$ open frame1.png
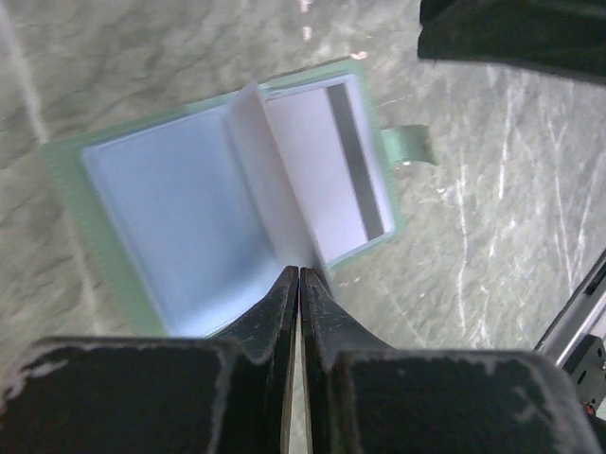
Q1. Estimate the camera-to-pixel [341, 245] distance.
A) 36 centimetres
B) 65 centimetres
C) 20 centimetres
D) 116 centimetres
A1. C)

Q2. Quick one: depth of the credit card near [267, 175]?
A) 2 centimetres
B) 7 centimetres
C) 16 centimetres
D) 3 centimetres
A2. C)

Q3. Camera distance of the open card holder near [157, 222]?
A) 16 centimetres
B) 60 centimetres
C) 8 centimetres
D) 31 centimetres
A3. A)

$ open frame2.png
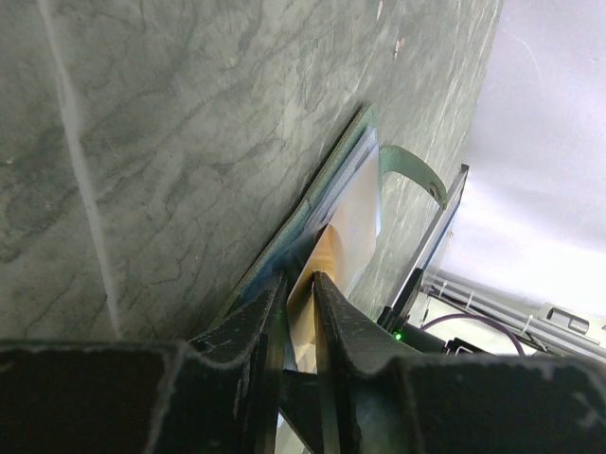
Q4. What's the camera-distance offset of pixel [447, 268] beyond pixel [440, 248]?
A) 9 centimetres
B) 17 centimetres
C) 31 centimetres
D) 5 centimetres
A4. B)

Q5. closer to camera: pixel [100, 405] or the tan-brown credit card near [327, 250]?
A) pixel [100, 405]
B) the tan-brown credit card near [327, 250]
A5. A)

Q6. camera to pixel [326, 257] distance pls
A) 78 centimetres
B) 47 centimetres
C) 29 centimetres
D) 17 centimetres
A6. D)

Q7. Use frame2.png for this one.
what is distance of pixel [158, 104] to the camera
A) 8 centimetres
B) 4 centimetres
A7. A)

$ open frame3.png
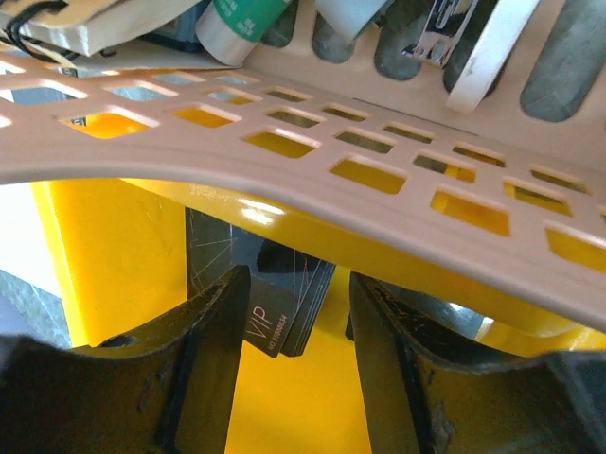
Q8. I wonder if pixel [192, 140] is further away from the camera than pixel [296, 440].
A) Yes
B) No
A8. B)

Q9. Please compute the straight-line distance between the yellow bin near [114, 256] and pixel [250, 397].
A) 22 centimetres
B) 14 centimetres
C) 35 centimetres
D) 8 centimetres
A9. D)

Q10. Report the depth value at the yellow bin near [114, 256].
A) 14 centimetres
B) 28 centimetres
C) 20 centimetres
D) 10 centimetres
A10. A)

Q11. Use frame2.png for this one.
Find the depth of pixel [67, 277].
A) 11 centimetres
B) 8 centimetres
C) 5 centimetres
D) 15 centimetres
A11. B)

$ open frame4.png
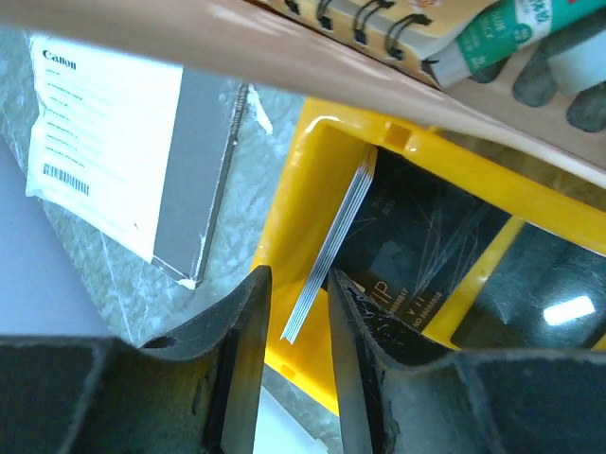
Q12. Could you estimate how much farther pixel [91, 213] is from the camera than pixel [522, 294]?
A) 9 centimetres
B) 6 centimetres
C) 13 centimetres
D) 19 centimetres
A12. C)

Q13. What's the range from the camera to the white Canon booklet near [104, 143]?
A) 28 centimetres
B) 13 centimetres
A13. A)

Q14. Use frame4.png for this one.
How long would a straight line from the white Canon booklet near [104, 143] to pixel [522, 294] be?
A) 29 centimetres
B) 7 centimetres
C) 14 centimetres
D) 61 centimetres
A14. A)

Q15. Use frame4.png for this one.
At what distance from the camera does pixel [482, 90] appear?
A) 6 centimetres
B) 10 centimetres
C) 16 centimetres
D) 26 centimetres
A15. C)

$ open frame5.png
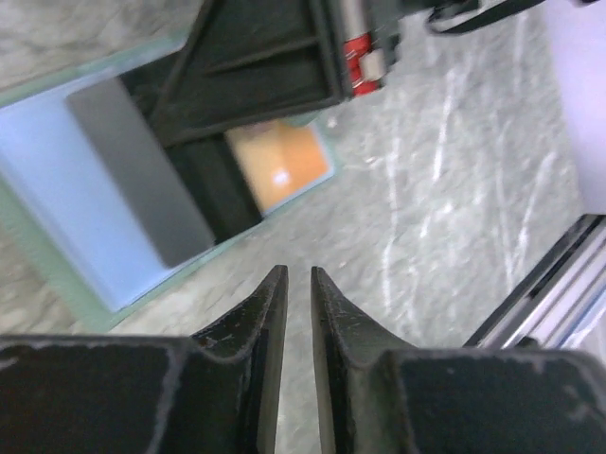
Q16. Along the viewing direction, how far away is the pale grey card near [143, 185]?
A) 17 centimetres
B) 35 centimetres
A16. A)

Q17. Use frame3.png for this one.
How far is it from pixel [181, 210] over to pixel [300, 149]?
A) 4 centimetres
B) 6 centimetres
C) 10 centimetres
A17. C)

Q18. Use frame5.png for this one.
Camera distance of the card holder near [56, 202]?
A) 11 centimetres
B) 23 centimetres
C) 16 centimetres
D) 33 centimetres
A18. C)

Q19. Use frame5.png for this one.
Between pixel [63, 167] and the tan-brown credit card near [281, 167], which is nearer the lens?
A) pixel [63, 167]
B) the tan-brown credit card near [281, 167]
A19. A)

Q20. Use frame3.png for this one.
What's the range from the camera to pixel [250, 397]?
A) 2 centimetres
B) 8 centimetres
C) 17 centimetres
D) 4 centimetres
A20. C)

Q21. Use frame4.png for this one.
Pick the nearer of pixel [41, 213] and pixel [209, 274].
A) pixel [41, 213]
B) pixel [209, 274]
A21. B)

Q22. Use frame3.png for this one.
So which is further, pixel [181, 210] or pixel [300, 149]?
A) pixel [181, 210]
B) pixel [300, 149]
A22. A)

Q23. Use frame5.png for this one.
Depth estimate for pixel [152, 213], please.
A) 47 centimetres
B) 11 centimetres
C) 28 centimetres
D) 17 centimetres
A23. D)

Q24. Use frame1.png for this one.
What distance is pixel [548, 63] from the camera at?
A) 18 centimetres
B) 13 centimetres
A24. B)

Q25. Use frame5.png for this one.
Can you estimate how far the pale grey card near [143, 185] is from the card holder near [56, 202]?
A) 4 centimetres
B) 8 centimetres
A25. A)

